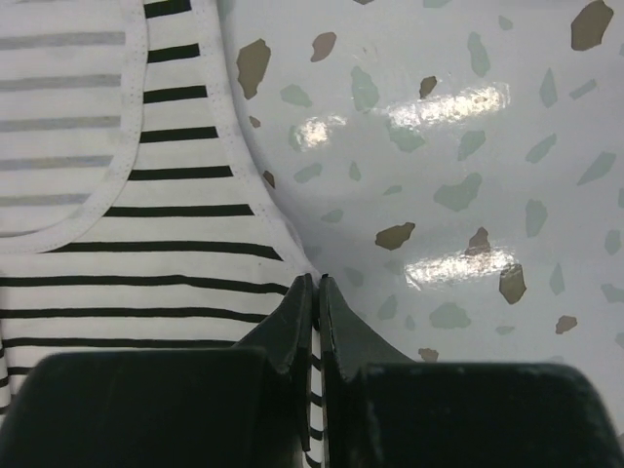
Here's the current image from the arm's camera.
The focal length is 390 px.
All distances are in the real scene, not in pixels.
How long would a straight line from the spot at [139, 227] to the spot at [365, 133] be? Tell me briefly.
I'd say 4.6 in.
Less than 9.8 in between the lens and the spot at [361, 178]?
Yep.
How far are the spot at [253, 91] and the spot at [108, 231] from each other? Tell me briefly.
The distance is about 3.9 in.
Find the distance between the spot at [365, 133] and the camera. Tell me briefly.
Close to 6.7 in.
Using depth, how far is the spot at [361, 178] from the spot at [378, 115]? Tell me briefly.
Close to 1.1 in.
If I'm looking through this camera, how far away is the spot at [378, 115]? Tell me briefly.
Its depth is about 6.6 in.
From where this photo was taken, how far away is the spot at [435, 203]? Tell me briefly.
The depth is 6.9 in.
